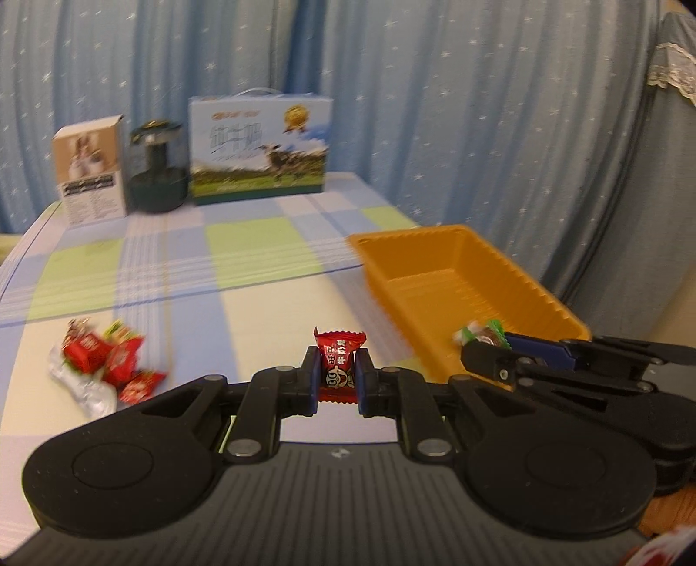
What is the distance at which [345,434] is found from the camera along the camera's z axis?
266 mm

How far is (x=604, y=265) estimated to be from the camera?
91.8 centimetres

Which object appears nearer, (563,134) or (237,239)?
(237,239)

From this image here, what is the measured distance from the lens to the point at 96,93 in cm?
61.1

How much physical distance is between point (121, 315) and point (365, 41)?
796 millimetres

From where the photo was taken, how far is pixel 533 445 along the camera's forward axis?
0.054m

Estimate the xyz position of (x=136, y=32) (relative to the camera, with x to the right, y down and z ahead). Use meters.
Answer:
(-0.530, -0.634, 0.539)

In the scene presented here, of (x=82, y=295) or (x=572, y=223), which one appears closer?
(x=82, y=295)

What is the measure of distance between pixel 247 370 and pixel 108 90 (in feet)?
2.852

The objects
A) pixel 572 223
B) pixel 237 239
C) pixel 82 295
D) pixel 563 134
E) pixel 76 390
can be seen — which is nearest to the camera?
pixel 76 390

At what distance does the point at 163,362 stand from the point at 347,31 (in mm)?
789

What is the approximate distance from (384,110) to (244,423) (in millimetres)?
865

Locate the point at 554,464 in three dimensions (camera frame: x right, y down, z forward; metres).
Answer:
(0.043, 0.038, 0.046)

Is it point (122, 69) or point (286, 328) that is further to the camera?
point (122, 69)

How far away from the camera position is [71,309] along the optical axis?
1.049 feet

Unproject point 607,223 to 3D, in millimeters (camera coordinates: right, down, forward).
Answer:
(1066, -207, 956)

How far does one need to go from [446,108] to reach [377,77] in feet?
0.692

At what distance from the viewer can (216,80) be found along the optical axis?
71.4 cm

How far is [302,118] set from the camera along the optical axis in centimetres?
57.5

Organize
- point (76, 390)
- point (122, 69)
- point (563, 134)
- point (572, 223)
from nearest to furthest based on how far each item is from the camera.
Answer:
point (76, 390), point (122, 69), point (563, 134), point (572, 223)

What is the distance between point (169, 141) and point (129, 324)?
358mm

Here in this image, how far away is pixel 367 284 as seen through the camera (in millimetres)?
435

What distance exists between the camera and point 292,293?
41.6 cm
